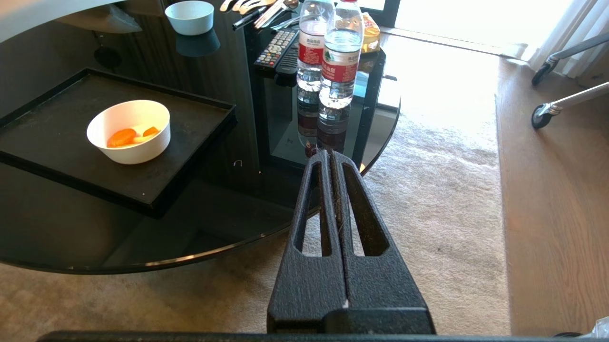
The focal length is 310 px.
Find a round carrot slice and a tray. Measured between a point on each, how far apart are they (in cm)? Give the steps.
Round carrot slice: pixel (121, 138), depth ≈ 50.4 cm
Tray: pixel (47, 147), depth ≈ 50.2 cm
Difference across the image ≈ 12.3 cm
Depth difference = 50.4 − 50.2 = 0.2 cm
Distance = √(difference across the image² + depth difference²) = √(12.3² + 0.2²) = 12.3 cm
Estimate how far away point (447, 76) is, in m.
1.479
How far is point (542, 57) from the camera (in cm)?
149.9
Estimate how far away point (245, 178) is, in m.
0.474
